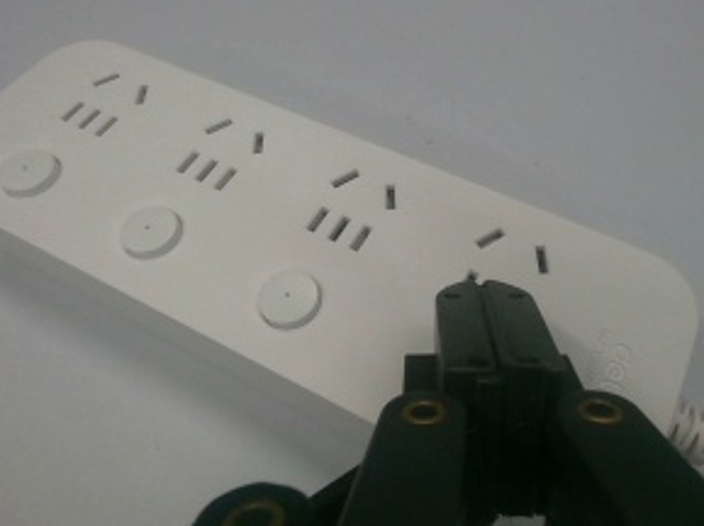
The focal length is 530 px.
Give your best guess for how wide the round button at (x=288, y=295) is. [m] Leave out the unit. 0.014
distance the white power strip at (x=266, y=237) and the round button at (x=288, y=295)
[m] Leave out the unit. 0.019
